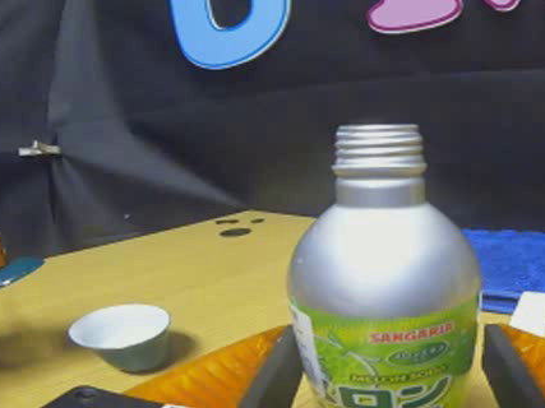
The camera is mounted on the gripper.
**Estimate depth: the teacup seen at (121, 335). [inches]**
11.8 inches

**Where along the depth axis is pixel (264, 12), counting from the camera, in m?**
0.492 meters

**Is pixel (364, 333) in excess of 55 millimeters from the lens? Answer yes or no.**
yes

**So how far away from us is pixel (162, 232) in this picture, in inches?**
29.8 inches

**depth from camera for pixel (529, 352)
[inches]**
3.9 inches

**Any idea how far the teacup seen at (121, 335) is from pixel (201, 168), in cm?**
48.3 centimeters

